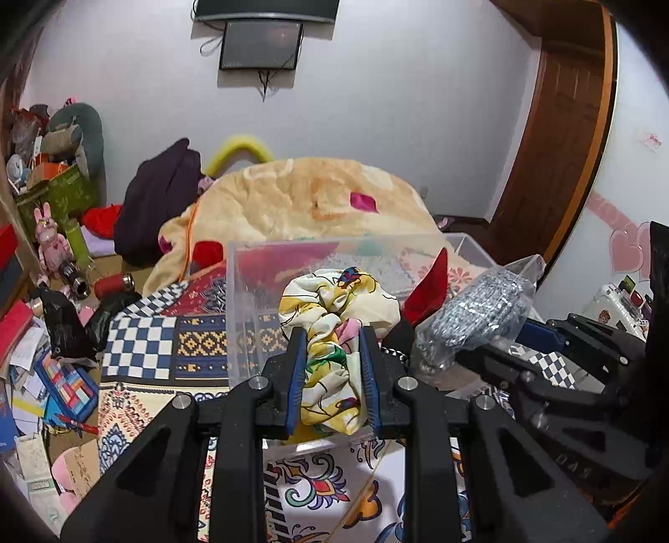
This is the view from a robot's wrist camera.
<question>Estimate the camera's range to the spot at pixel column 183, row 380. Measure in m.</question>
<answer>Around 0.176 m</answer>
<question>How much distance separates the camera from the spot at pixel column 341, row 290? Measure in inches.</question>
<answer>Around 5.5 in</answer>
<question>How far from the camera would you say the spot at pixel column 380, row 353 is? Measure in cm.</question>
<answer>Around 9.6 cm</answer>
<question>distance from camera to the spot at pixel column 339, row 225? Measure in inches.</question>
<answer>Around 23.6 in</answer>
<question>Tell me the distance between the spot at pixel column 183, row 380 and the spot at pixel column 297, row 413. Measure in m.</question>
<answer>Around 0.160 m</answer>
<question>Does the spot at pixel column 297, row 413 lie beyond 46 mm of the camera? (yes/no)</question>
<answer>Yes</answer>
